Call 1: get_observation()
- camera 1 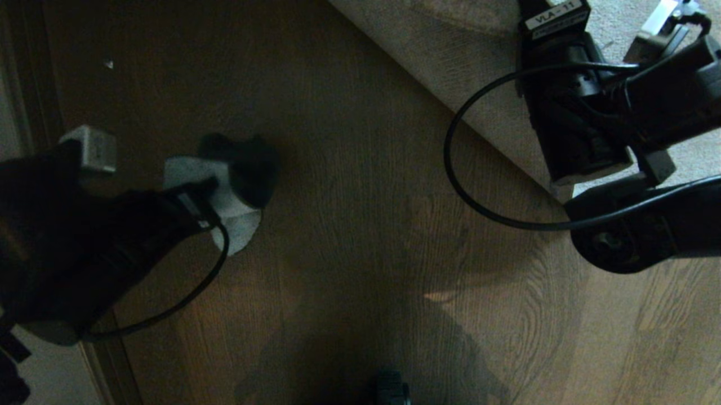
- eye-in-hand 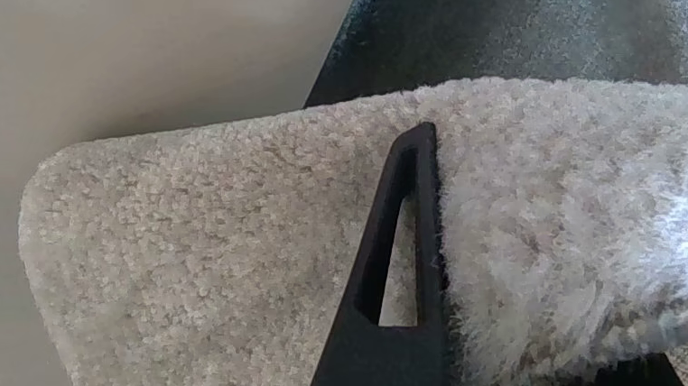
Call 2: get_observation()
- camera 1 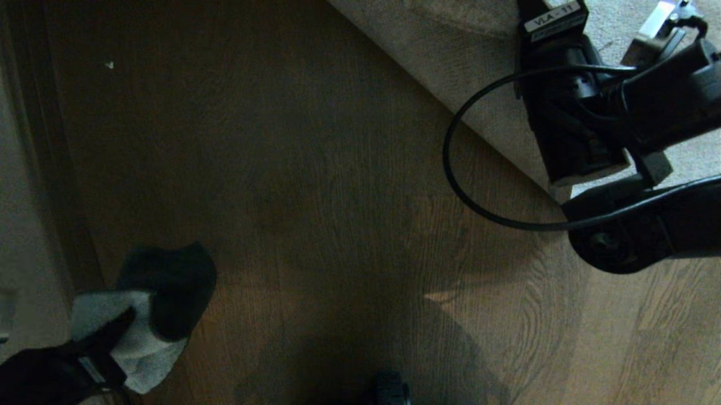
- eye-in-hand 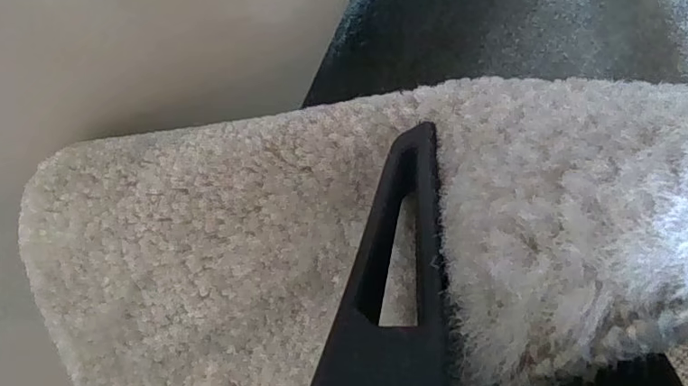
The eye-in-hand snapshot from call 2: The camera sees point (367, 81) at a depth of 51.6 cm.
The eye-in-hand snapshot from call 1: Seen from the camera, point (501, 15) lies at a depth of 41.3 cm.
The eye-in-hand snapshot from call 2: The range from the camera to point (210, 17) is 23.2 cm.
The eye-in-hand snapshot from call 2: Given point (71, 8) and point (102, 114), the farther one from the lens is point (102, 114).
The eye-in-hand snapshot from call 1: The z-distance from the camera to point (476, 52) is 42.8 cm.
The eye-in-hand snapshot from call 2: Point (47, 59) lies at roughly 21.7 cm from the camera.
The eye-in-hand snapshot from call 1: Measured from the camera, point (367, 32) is 52.0 cm away.
